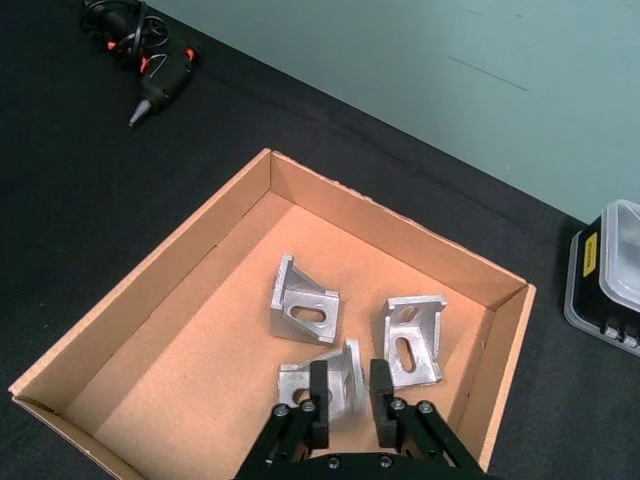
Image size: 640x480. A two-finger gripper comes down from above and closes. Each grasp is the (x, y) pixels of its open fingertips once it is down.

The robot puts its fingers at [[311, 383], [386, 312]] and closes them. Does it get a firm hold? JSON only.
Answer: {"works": false, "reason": "misses"}

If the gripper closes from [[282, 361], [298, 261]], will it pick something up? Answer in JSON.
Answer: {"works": true}

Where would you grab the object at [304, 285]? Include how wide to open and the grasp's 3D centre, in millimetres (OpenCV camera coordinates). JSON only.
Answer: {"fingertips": [[285, 372], [297, 253]], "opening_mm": 79, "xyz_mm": [-17, 41, 241]}

